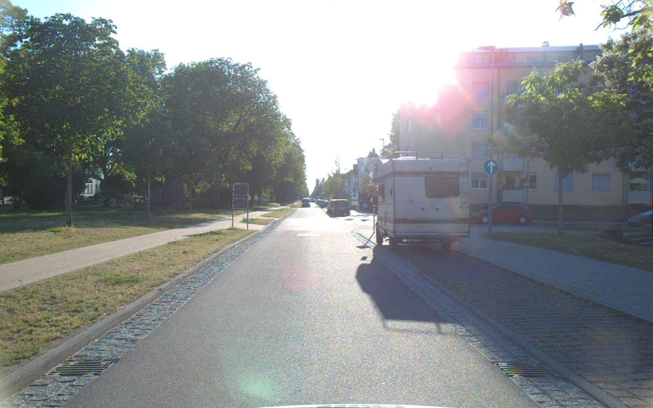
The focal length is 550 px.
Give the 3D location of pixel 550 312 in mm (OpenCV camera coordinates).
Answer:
(3101, 1514, 7794)

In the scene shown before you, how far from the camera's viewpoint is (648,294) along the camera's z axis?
8692mm

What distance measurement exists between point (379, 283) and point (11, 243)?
966cm

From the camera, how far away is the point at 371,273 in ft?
38.3

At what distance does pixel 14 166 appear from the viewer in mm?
41066

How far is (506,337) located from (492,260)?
7.19 meters

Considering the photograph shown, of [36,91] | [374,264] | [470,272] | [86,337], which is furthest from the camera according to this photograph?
[36,91]

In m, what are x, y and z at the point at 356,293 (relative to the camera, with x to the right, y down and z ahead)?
(0.41, 1.47, 9.12)

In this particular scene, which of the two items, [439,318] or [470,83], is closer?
[439,318]

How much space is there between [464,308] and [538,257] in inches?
260

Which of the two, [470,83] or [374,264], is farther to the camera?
[470,83]

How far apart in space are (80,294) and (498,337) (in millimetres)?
6094

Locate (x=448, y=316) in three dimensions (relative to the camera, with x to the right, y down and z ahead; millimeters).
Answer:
(1616, 1534, 7609)

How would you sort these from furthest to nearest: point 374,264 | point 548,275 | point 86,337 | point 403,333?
point 374,264 → point 548,275 → point 403,333 → point 86,337

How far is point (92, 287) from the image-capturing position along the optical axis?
29.4 ft

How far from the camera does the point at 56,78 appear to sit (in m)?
16.7

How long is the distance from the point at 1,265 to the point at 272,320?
7229 millimetres

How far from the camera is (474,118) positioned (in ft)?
172

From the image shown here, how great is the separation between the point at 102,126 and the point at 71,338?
1523 cm

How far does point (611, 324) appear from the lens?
7014 mm

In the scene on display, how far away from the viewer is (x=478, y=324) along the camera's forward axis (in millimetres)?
7184

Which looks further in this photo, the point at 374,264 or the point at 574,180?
the point at 574,180

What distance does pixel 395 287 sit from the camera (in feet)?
32.8
